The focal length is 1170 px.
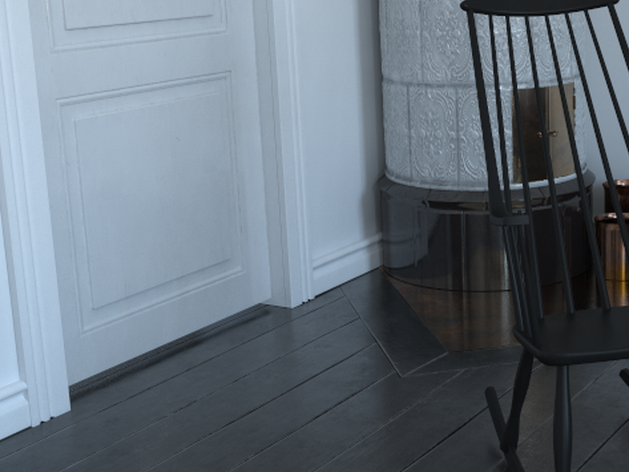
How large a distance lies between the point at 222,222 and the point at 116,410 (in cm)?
76

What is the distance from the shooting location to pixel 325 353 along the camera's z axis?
336cm

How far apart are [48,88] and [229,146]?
72cm

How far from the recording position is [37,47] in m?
2.97

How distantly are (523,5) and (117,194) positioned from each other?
123 centimetres

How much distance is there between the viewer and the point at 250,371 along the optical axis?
3254 mm

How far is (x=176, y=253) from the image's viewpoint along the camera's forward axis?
345 cm

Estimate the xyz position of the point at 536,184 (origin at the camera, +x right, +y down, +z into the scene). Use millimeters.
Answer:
(726, -170, 3781)

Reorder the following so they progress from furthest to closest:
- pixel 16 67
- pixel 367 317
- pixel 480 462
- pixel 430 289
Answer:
pixel 430 289 → pixel 367 317 → pixel 16 67 → pixel 480 462

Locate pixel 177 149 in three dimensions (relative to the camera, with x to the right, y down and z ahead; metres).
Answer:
(-0.39, -0.25, 3.41)

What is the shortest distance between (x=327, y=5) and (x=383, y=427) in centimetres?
159

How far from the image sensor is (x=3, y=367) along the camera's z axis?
2.93 meters

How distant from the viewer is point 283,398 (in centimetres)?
305

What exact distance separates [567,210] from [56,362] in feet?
5.69

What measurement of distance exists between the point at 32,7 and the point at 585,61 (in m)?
2.05

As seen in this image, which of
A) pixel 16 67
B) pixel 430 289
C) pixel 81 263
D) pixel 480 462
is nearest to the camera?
pixel 480 462

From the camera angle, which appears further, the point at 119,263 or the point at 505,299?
the point at 505,299

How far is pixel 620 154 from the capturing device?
4142 millimetres

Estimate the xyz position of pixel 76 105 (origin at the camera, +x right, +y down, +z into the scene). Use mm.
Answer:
(-608, -338, 3105)

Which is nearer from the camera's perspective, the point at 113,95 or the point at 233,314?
the point at 113,95

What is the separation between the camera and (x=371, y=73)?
13.4 feet

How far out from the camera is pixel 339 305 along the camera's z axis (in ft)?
12.5

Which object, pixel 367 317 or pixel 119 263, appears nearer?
pixel 119 263
